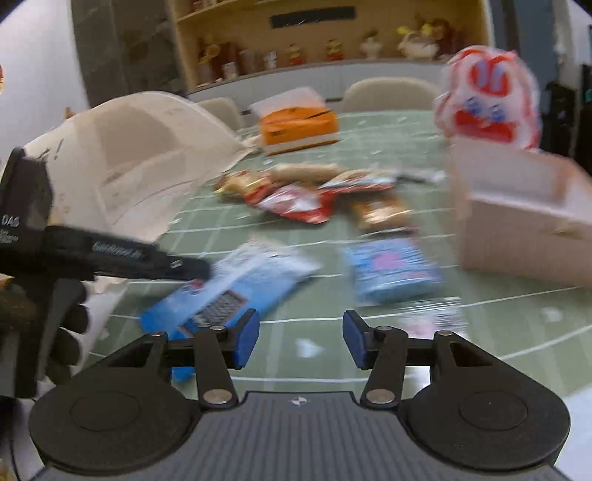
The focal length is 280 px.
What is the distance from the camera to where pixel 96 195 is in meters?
0.284

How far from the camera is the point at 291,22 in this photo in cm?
118.8

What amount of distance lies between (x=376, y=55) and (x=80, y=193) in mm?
1542

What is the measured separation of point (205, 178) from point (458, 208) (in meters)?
0.431

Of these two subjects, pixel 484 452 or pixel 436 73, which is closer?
pixel 484 452

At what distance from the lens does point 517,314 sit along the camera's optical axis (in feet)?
0.529

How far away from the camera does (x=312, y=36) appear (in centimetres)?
122.6

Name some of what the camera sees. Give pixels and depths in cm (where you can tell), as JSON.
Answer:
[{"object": "small blue packet", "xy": [392, 270], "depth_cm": 20.7}, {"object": "clear wrapper", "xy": [433, 318]}]

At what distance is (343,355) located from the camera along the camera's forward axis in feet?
0.570

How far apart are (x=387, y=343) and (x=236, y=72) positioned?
1667mm

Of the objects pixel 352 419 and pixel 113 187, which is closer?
pixel 352 419

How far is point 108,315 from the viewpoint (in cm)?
23.4

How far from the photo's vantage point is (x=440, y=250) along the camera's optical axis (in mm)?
236

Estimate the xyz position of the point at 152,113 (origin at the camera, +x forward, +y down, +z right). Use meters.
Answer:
(0.473, -0.289, -0.309)

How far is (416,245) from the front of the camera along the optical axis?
249 mm

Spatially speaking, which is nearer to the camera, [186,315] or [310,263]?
[186,315]

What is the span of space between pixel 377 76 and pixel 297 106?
909 millimetres

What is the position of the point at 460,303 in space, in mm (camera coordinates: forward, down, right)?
(184, 41, 125)
